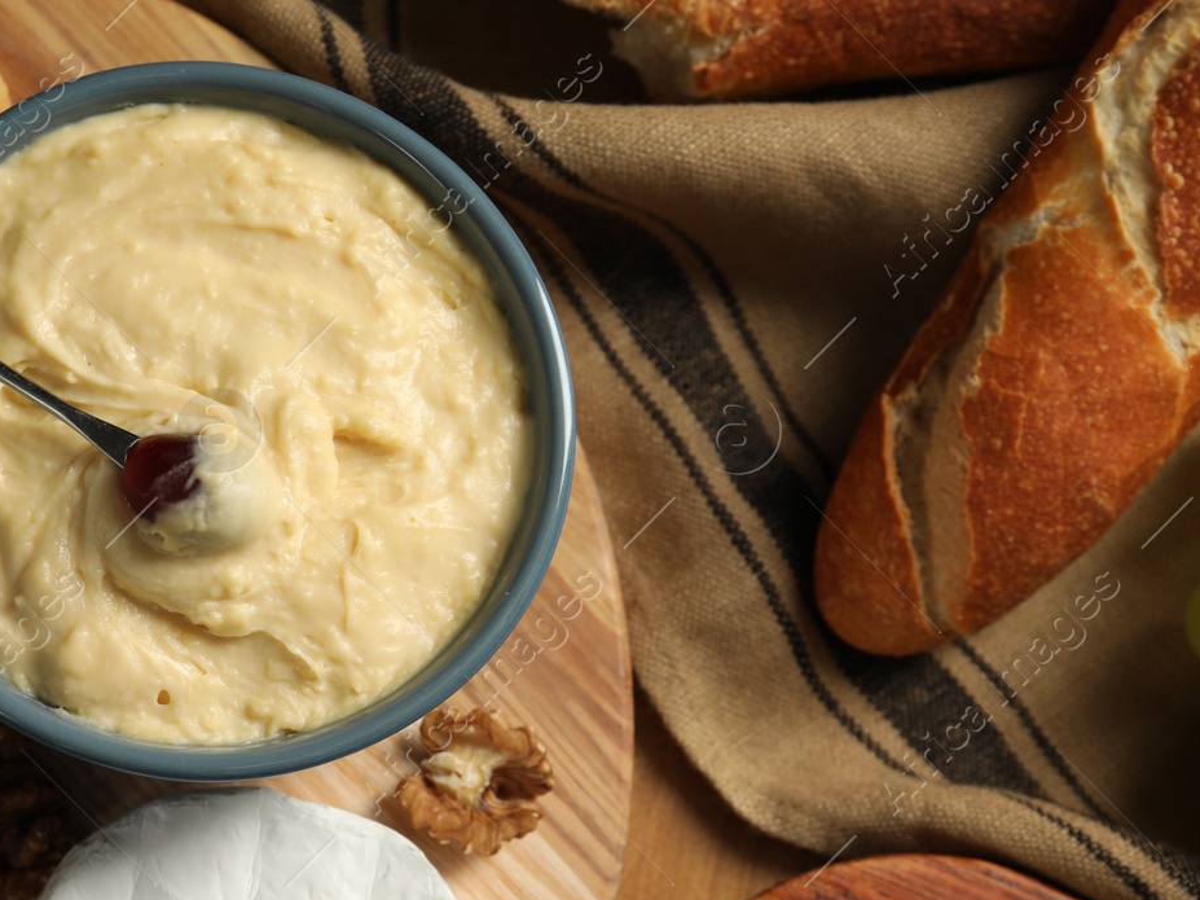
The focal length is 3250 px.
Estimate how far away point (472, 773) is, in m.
0.75
